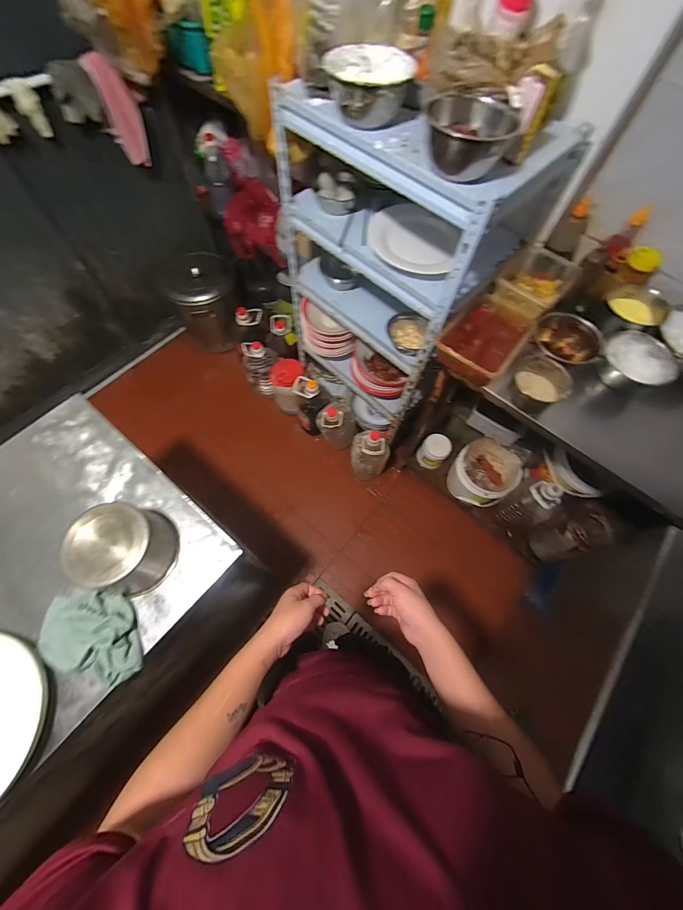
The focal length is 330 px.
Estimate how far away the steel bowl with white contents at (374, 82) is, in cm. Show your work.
Edges: (321, 67), (416, 67)
Real size ≈ 19.1 cm
Size in pixels = 416 - 321 = 95 px
Distance from the camera = focal length * real size / size in pixels = 330 * 19.1 / 95 = 66.3 cm
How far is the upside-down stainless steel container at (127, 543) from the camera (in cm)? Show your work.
Edges: (60, 548), (179, 548)
Real size ≈ 22.7 cm
Size in pixels = 179 - 60 = 119 px
Distance from the camera = focal length * real size / size in pixels = 330 * 22.7 / 119 = 62.9 cm
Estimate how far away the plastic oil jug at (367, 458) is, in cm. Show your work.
Edges: (369, 430), (369, 480)
Real size ≈ 22.4 cm
Size in pixels = 480 - 430 = 50 px
Distance from the camera = focal length * real size / size in pixels = 330 * 22.4 / 50 = 147.8 cm
